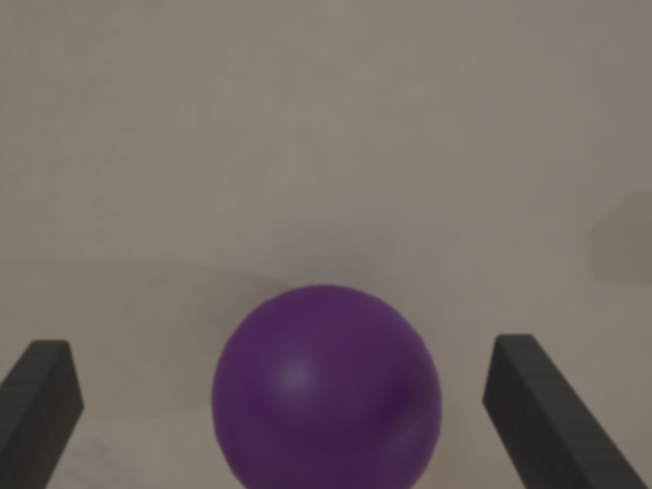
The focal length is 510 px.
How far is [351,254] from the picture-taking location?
0.471 ft

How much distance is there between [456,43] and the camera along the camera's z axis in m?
0.121

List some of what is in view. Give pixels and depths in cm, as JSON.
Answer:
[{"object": "ball", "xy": [326, 405], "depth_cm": 10.1}]

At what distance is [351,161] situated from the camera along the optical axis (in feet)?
0.434

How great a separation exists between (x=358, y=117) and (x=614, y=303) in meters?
0.093

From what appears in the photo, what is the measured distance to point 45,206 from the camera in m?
0.134

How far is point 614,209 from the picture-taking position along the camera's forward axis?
0.141 meters

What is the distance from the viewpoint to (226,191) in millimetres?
134

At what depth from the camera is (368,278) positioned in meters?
0.147

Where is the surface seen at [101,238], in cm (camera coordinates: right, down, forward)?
(-6.3, -0.2, 13.8)

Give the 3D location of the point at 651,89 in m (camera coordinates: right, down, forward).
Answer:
(0.077, -0.037, 0.128)

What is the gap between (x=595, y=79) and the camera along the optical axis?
0.414 ft
